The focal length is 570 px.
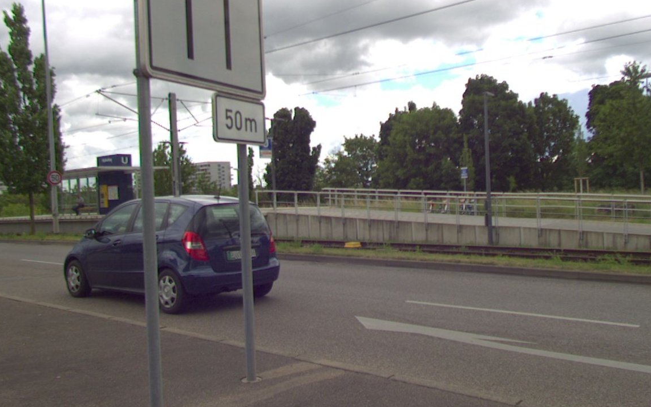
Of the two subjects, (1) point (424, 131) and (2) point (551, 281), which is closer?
(2) point (551, 281)

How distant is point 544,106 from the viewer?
46.9m

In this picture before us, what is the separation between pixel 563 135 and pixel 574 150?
13.3 ft

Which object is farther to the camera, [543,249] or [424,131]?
[424,131]

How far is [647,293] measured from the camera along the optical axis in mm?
8223

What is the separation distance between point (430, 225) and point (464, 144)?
2672 cm

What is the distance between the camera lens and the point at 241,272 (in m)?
6.66

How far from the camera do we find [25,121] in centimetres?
2577

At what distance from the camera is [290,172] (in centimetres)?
5708

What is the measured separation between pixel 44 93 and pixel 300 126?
106 feet

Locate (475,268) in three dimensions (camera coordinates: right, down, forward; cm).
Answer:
(292, 123, 1096)

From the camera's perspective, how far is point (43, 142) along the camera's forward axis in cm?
2612

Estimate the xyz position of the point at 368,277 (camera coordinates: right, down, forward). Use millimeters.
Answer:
(816, 1348, 10747)

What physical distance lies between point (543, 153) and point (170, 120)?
30.1 m

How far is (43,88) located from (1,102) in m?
1.85

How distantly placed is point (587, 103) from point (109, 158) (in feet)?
114

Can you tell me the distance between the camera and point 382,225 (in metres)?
20.5

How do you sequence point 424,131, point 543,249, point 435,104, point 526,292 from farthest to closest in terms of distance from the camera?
point 435,104
point 424,131
point 543,249
point 526,292

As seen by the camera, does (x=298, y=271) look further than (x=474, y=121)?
No

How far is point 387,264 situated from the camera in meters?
12.2

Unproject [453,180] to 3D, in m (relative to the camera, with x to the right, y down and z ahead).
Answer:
(9.67, -1.70, 42.57)

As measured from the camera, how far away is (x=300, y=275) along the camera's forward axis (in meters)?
7.01

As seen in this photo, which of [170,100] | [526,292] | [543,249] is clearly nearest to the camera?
[526,292]
